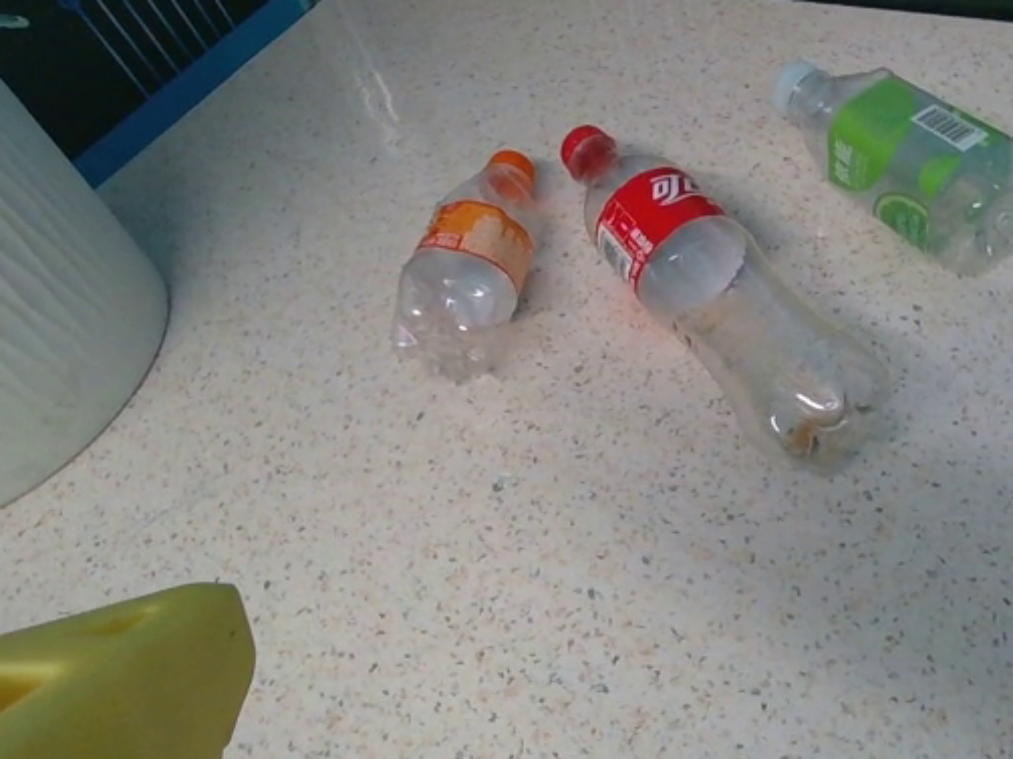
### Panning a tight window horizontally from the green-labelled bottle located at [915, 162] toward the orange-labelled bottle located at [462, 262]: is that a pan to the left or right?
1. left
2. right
1. left

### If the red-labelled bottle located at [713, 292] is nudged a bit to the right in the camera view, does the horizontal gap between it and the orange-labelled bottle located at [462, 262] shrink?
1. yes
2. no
2. no

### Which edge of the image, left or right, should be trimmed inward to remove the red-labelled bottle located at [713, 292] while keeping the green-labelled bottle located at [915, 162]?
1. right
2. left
2. left

